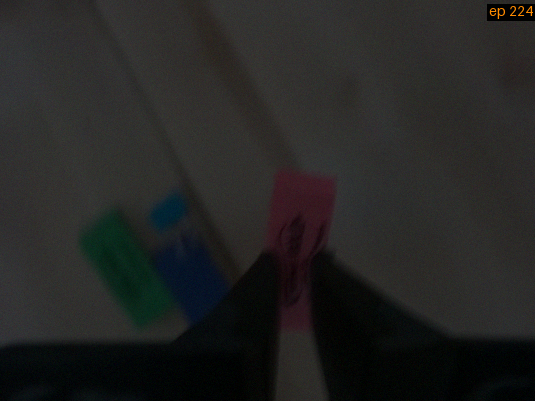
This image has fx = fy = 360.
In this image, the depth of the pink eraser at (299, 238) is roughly 10.3 cm.
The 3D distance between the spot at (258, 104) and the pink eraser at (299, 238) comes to 7.4 cm.
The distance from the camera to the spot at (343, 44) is 15.5 cm.
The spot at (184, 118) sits 15.5 cm from the camera.
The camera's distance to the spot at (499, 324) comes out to 14.2 cm.
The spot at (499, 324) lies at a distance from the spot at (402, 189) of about 6.4 cm.
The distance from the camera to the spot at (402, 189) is 14.8 cm.
